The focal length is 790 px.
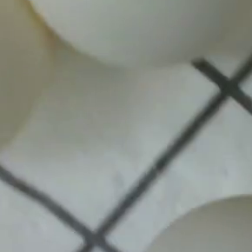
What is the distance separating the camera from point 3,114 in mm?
116

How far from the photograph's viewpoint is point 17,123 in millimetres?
121

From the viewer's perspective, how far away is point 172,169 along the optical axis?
0.150 m

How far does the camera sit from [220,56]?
143 millimetres

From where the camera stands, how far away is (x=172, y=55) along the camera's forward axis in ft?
0.374

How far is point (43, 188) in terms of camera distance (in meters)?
0.153

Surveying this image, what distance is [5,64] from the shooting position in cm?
11.4

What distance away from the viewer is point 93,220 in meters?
0.154

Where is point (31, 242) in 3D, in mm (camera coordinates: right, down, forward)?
(-18, 23, 156)

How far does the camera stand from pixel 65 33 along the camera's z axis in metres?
0.117
